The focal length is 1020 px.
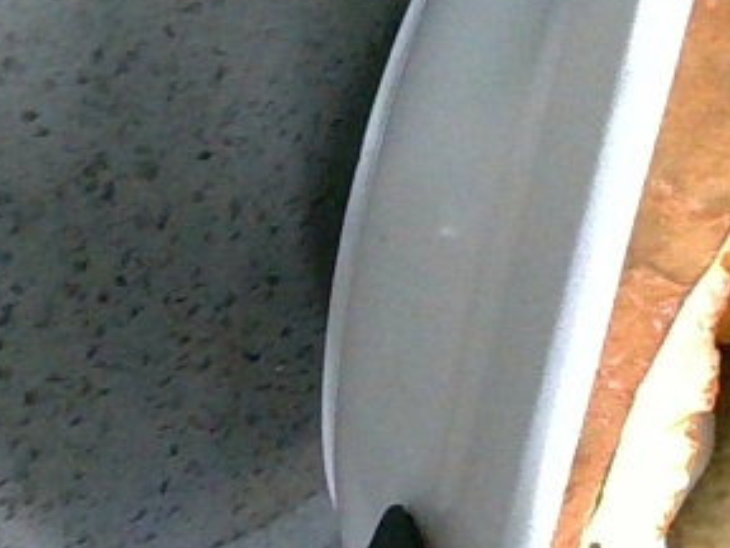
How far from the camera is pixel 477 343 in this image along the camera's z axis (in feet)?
0.260

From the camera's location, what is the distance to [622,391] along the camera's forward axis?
10.3 centimetres

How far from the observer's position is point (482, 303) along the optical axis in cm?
8.0

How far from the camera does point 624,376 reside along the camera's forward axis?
0.102 meters

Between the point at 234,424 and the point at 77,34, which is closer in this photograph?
the point at 77,34

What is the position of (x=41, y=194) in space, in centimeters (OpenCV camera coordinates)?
(-3.3, -0.8, 10.4)

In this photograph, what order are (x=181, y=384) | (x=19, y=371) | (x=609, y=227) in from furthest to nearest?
(x=181, y=384)
(x=19, y=371)
(x=609, y=227)

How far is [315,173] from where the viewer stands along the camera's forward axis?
140mm

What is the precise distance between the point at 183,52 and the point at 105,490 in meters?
0.055

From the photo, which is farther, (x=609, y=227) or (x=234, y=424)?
(x=234, y=424)

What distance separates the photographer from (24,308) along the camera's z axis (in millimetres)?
107

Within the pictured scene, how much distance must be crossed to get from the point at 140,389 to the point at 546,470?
0.231 ft

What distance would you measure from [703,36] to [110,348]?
2.86 inches

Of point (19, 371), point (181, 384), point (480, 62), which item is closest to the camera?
point (480, 62)

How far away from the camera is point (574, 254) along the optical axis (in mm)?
67

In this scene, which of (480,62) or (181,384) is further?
(181,384)

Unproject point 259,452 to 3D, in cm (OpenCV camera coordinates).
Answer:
(-1.6, 2.7, 15.1)

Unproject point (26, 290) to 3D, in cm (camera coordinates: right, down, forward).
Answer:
(-3.6, 0.2, 10.6)

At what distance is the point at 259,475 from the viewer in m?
0.153

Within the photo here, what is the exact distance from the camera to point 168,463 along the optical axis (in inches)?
5.28

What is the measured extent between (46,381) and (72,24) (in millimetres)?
39
